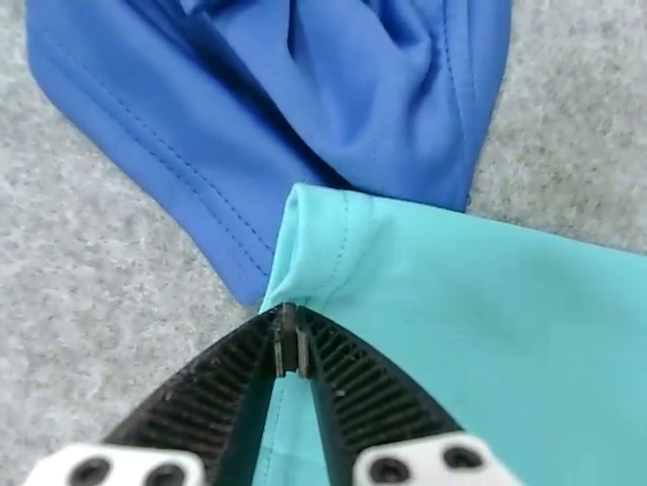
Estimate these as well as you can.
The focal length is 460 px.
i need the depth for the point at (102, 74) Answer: 126 mm or so.
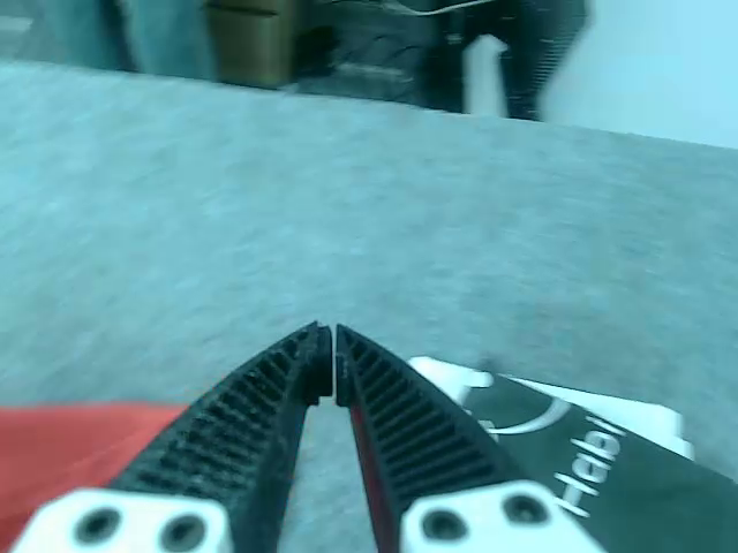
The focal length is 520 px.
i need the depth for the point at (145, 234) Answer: 355 mm or so.
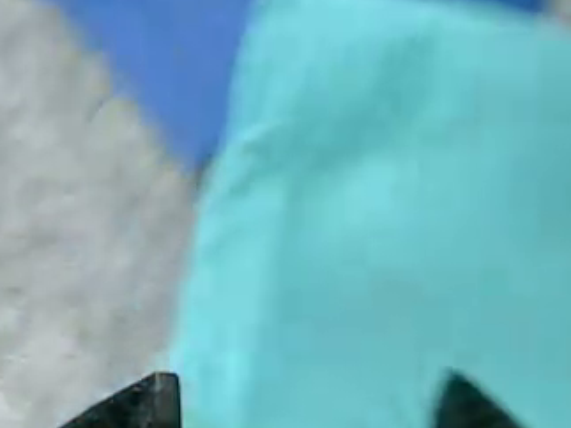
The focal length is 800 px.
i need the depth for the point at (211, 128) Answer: 147 mm or so.
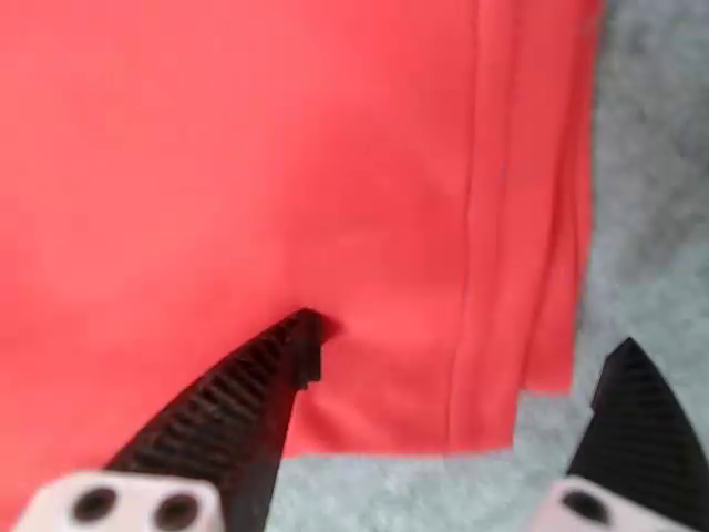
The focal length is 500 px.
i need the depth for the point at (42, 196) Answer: 121 mm or so.
